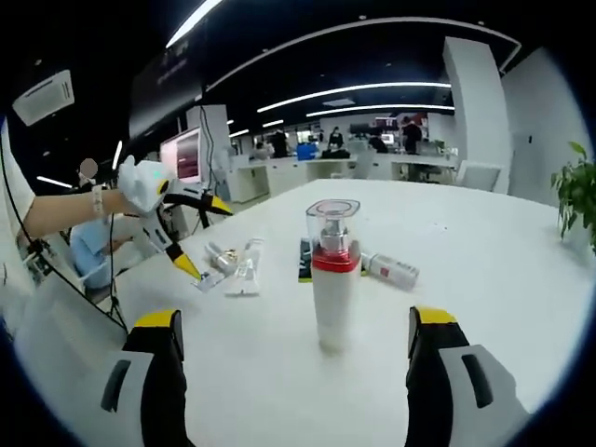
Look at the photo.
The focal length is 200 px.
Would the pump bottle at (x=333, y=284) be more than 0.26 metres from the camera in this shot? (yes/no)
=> No.
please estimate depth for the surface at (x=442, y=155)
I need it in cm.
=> 273.4
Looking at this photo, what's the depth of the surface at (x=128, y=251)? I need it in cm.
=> 113.1
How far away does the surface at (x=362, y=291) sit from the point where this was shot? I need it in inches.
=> 11.0
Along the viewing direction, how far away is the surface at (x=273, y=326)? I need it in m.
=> 0.243
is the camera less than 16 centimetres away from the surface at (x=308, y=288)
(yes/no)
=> No.
